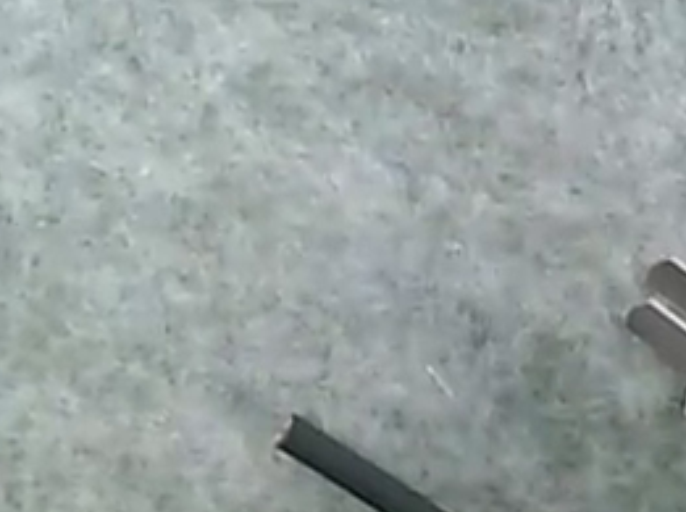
How far is the point at (17,439) from me, looking through this camera? In cm, please. Just the number.
15.0
distance camera the point at (458,245)
In cm, please. Just the number.
18.0
The point at (495,45) or the point at (137,208), which one's closer?
point at (137,208)
Range to the point at (605,410)? In cm, please. Just the number.
17.5
I'd like the distance from the camera to the point at (408,277). In cm, please. Just the number.
17.5
How far away does the point at (335,458) sit from the point where this was shot? In cm, please. Just the number.
16.0
If you stretched a string from the point at (495,45) straight to the point at (605,410), how long would it be? In cm, please. Just the number.
6.3
